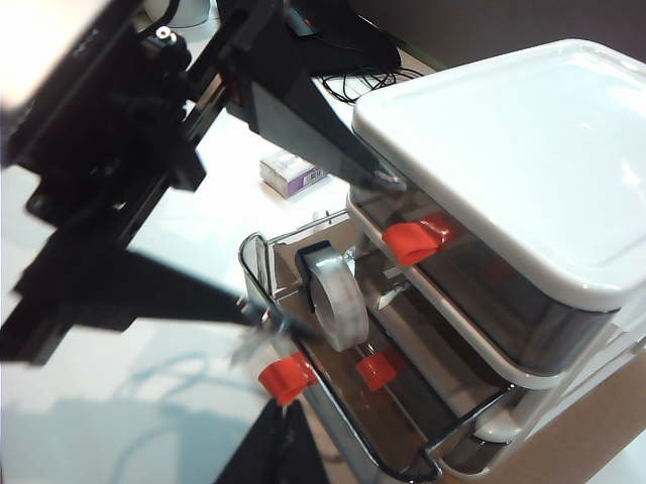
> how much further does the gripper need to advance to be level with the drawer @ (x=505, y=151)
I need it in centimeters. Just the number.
10.5
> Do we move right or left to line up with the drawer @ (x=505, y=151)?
right
